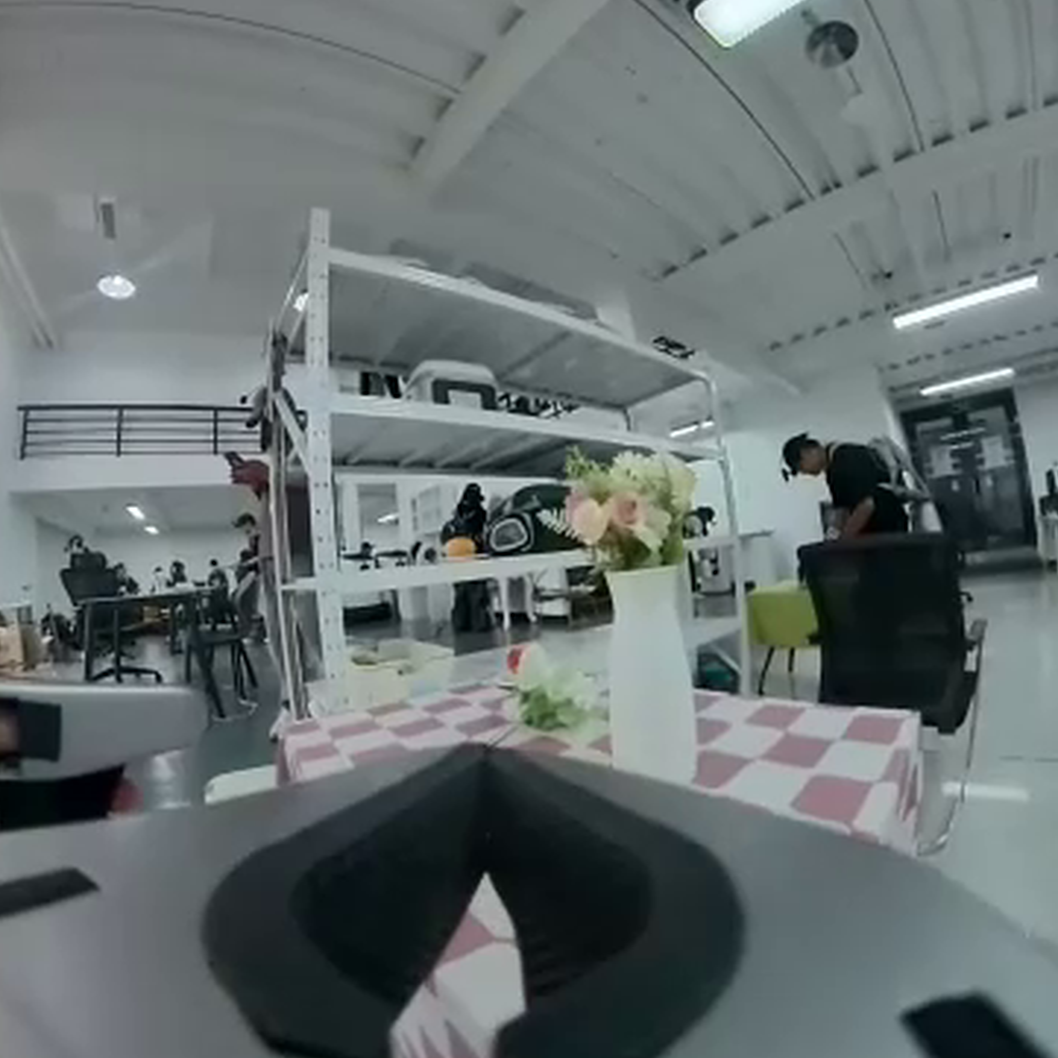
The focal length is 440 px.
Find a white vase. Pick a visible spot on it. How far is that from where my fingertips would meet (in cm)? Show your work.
Where the fingertips would meet: at (468, 742), depth ≈ 10.7 cm
White vase: at (652, 698), depth ≈ 42.6 cm
Forward = object depth - fingertip depth = 42.6 - 10.7 = 31.9 cm
Right of the fingertips ≈ 16.8 cm
Down from the fingertips ≈ 11.6 cm
Total distance = √(forward² + right² + down²) = √(31.9² + 16.8² + 11.6²) = 37.9 cm
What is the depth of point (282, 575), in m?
1.389
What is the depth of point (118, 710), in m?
0.122
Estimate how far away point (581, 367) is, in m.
1.910
